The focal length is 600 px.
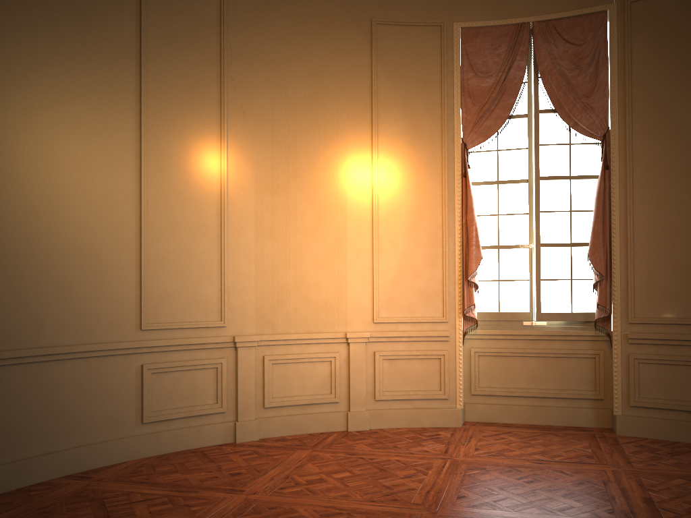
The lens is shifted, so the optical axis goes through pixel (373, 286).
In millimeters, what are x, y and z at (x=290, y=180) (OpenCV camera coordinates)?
(-732, -941, 5302)

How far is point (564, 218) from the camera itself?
552 centimetres

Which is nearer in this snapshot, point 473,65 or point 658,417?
point 658,417

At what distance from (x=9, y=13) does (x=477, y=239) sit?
153 inches

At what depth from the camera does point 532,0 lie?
5.49 metres

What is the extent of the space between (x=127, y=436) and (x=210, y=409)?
26.4 inches

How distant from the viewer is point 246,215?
5114mm

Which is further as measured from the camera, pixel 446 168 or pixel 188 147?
pixel 446 168

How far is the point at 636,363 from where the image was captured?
5115 mm

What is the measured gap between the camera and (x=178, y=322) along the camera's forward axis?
4.77 m

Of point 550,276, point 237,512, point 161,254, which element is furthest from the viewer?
point 550,276

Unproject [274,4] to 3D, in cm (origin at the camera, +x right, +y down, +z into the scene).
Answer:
(-87, -248, 527)

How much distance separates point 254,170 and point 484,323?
2558 mm

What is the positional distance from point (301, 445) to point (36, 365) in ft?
6.70

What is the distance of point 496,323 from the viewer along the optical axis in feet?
18.8

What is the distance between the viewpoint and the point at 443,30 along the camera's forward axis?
5.59 meters

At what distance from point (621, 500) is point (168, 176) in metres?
3.94

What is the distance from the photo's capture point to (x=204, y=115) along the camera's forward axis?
16.2 feet

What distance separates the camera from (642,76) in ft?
16.8

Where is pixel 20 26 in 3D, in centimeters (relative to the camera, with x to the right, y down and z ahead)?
(-230, -170, 391)

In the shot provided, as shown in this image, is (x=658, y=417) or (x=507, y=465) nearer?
(x=507, y=465)

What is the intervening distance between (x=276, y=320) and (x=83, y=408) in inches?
65.5

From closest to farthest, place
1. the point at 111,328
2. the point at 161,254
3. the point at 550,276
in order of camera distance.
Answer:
the point at 111,328, the point at 161,254, the point at 550,276
